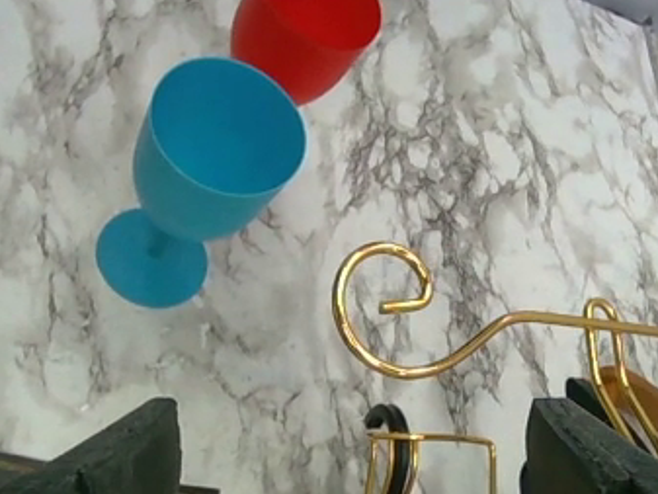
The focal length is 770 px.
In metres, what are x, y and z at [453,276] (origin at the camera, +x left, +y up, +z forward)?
(-0.106, -0.025, 0.644)

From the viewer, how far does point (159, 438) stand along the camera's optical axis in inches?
5.18

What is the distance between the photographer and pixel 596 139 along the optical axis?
0.813 metres

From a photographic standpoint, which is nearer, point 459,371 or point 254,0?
point 254,0

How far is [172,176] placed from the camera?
1.264ft

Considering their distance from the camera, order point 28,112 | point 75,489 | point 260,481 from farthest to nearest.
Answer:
1. point 28,112
2. point 260,481
3. point 75,489

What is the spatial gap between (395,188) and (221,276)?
184 mm

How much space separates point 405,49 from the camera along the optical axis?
742 millimetres

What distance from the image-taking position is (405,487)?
451 mm

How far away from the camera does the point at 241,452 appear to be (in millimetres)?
502

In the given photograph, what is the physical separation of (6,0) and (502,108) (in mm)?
443

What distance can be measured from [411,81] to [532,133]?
140mm

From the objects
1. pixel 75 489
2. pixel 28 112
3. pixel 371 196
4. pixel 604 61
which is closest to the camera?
pixel 75 489

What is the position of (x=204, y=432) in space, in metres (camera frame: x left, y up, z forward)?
(0.081, -0.120, 0.497)

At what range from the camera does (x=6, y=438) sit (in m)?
0.449

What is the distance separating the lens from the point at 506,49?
0.810 m

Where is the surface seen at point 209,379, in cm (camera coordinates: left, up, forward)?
(7.9, -8.9, 51.5)

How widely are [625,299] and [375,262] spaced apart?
275 mm

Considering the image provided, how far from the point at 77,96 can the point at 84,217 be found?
96 mm

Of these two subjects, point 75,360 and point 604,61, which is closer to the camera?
point 75,360

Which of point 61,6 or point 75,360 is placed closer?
point 75,360

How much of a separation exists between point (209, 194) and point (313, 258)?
215 mm

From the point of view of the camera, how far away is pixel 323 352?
56.0 centimetres
